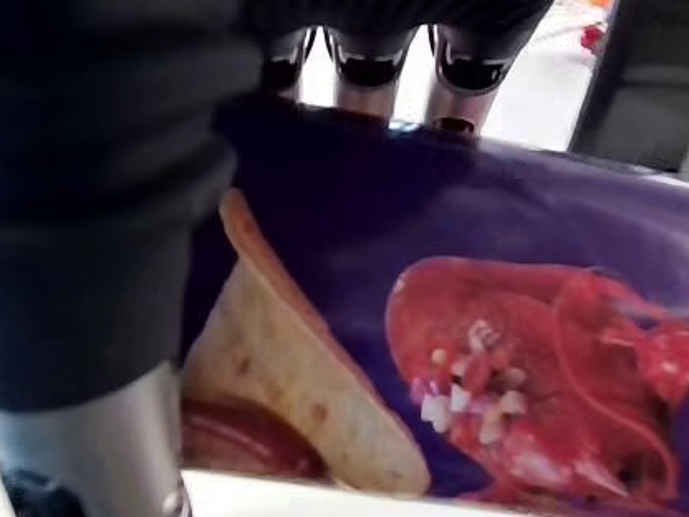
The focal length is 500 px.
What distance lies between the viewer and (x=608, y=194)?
0.303 ft

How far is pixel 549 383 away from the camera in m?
0.09

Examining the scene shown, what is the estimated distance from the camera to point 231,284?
82 millimetres

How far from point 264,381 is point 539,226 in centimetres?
5.3

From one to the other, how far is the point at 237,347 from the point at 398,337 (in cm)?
2.7

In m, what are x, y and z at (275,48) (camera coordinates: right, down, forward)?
(-0.014, -0.043, 0.103)

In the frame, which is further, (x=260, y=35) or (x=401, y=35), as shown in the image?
(x=401, y=35)

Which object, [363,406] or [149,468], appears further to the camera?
[363,406]

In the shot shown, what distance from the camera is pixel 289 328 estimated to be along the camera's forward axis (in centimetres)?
8.5

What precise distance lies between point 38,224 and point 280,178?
0.04m

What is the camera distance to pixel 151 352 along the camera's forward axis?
5.8cm

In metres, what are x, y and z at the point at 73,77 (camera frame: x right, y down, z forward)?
(-0.023, -0.015, 0.040)

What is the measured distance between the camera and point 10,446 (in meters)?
0.06

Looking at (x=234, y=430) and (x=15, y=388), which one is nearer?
(x=15, y=388)

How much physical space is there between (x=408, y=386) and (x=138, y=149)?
6.1cm

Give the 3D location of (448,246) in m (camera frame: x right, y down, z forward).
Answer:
(0.017, -0.002, 0.086)

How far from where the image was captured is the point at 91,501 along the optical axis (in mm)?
61

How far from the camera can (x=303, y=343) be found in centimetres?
8.5

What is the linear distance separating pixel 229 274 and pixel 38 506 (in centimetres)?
4.2

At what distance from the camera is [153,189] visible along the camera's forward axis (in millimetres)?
50
